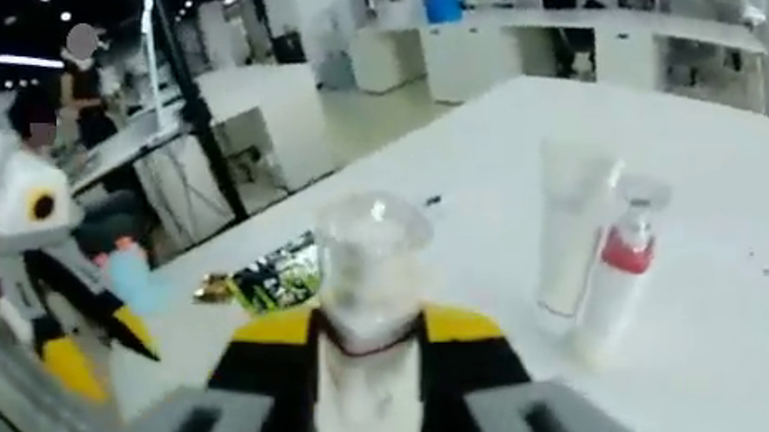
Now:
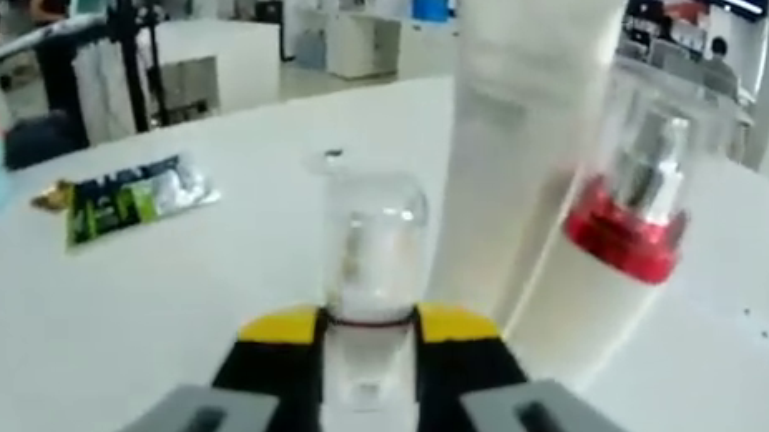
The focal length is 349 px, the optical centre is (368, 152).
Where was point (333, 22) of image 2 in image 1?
[353, 43]
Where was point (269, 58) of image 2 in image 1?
[309, 97]
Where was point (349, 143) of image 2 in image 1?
[440, 188]
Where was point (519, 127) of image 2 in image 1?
[576, 216]
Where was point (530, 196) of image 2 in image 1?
[585, 243]
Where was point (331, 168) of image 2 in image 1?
[436, 214]
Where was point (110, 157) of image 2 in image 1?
[243, 243]
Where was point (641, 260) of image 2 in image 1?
[632, 267]
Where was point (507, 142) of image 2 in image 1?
[572, 222]
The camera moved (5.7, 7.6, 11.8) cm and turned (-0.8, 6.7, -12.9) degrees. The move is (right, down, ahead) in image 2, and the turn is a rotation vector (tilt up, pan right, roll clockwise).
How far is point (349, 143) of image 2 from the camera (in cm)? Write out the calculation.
In image 1: (440, 188)
Lens distortion: small
Without the rotation = (440, 188) rotated by (0.8, -6.7, 12.9) degrees = (389, 193)
Shift in y = 193 - 143 = 50 px
Pixels from centre = 193 - 152 = 41 px
Depth = (focal length · move down - pixels from centre · move ahead) / shift = (349 · 7.6 - 41 · 11.8) / 50 = (2652.4 - 483.8) / 50 = 2168.6 / 50 = 43.4 cm
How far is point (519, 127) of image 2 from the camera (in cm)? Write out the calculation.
In image 1: (576, 216)
Lens distortion: too large to triangulate
Estimated depth ≈ 10.1 cm
